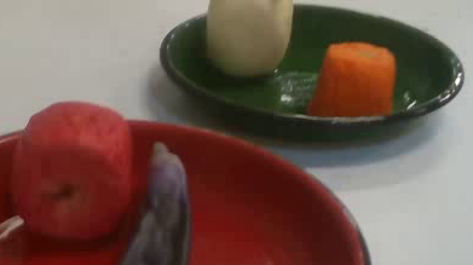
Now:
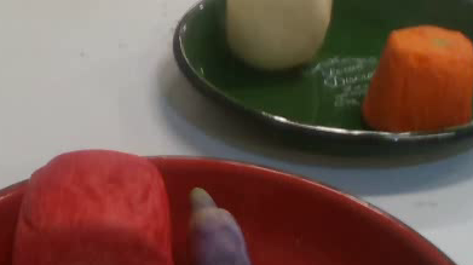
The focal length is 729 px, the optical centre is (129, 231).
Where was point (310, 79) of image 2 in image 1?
[271, 85]
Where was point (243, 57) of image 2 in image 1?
[218, 64]
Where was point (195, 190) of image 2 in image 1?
[156, 143]
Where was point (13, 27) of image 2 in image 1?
[36, 35]
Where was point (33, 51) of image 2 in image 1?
[49, 53]
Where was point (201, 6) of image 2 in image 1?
[186, 24]
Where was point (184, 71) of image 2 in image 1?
[166, 69]
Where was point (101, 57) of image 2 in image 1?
[104, 61]
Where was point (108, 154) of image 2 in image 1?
[88, 104]
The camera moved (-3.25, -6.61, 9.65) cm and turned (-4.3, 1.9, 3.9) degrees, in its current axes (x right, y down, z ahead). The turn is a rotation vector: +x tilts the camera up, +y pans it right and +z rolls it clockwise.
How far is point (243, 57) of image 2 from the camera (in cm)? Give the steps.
In image 1: (218, 64)
Lens distortion: small
With the camera's turn undone = (218, 64) rotated by (4.3, -1.9, -3.9) degrees = (182, 1)
Parallax in x = 182 - 243 = -61 px
Pixels from centre = 182 - 129 = 53 px
Depth = (focal length * move right - pixels from centre * move ahead) / parallax = (729 * (-3.25) - 53 * 9.65) / (-61) = (-2369.25 - 511.45) / (-61) = -2880.7 / (-61) = 47.2 cm
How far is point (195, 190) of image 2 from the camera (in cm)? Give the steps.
In image 1: (156, 143)
Lens distortion: small
With the camera's turn undone = (156, 143) rotated by (4.3, -1.9, -3.9) degrees = (124, 86)
Parallax in y = 86 - 190 = -104 px
Pixels from centre = 86 - 231 = -145 px
Depth = (focal length * move down - pixels from centre * move ahead) / parallax = (729 * (-6.61) - (-145) * 9.65) / (-104) = (-4818.69 - (-1399.25)) / (-104) = -3419.44 / (-104) = 32.9 cm
